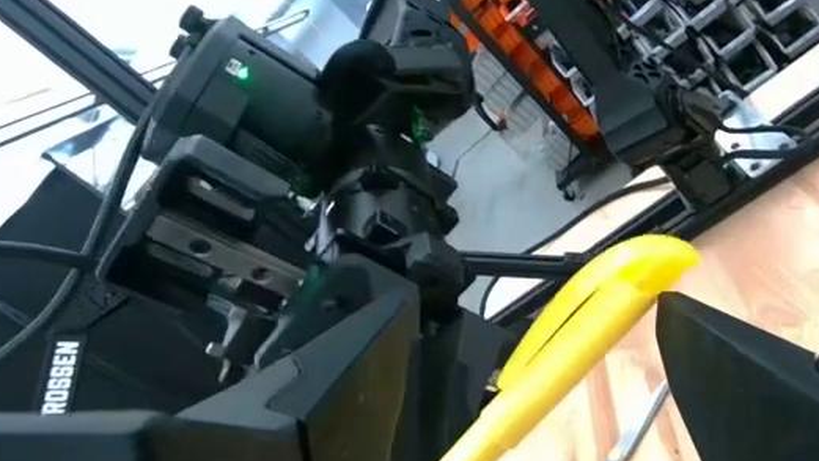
The yellow marker lies to the gripper's right.
In the wrist view, the vertical jog that puts the tool tip in line with the yellow marker is 0.4 centimetres down.
